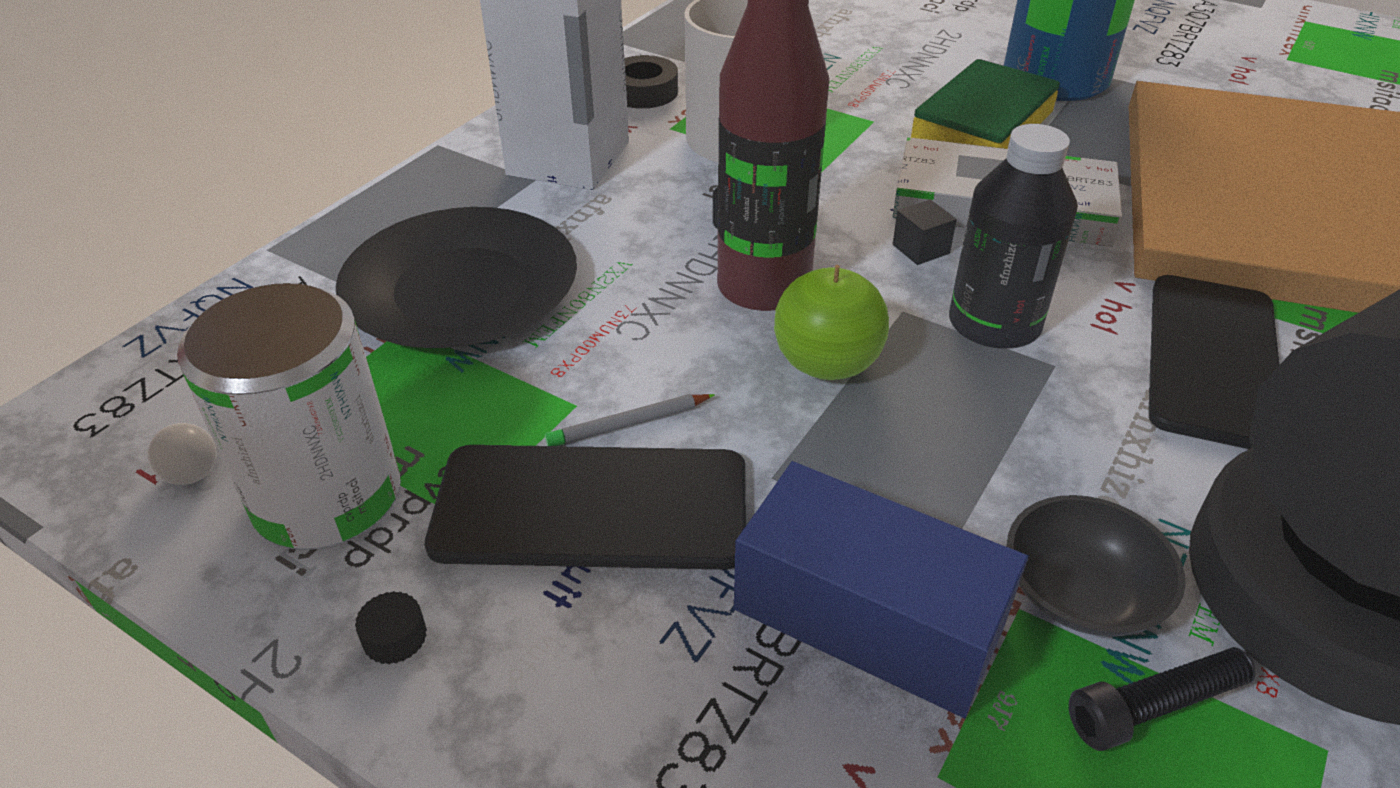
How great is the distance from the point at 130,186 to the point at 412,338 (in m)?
2.26

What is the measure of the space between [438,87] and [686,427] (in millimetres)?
2526

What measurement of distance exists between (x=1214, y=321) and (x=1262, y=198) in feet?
0.43

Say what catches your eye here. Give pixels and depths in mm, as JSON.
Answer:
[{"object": "bolt", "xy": [1153, 696], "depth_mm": 416}, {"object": "pen", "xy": [624, 419], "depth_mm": 552}]

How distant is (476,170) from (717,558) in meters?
0.40

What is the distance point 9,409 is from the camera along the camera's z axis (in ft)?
1.87

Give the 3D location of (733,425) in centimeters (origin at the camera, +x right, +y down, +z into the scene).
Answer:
(1.8, 1.7, 55.9)

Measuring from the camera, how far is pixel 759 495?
52.2 cm

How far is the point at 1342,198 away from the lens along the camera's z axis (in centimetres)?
68.2

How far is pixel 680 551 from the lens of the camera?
48.5 cm

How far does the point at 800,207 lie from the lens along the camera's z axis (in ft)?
1.93

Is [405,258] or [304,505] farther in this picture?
[405,258]

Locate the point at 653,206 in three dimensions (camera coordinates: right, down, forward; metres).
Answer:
(-0.033, -0.131, 0.719)

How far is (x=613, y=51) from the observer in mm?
716

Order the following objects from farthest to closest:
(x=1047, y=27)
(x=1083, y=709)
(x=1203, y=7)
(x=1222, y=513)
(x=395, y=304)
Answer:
(x=1203, y=7)
(x=1047, y=27)
(x=395, y=304)
(x=1222, y=513)
(x=1083, y=709)

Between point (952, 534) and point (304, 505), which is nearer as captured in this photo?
point (952, 534)

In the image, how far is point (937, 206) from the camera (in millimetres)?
669

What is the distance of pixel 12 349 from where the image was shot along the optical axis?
201.1 centimetres
